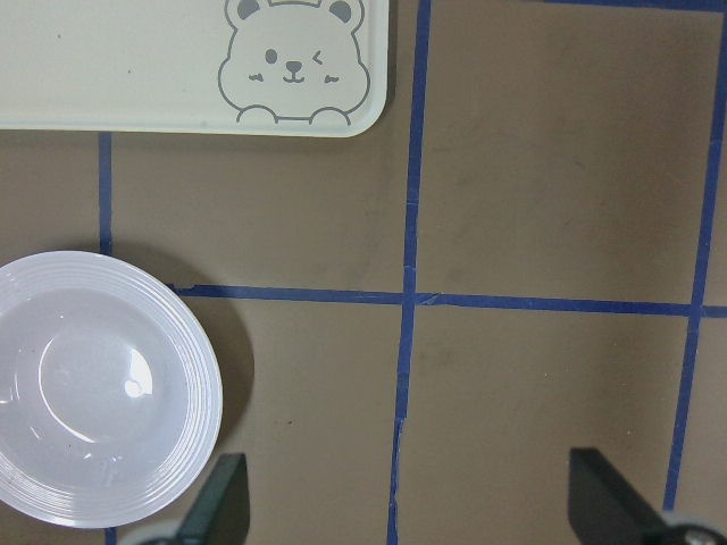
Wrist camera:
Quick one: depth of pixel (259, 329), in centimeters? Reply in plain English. Estimated at 43.5 cm.
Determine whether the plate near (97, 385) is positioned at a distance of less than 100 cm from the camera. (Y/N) Y
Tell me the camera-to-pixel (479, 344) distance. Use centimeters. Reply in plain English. 43.8 cm.
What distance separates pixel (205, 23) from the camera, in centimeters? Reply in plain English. Maybe 40.0 cm.
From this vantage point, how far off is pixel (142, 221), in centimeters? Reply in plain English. It's about 42.3 cm away.
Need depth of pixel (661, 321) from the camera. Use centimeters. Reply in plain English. Roughly 43.6 cm from the viewpoint.
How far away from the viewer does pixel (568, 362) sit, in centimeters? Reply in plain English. Roughly 44.0 cm.
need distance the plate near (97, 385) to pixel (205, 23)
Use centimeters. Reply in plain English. It comes to 30.1 cm.
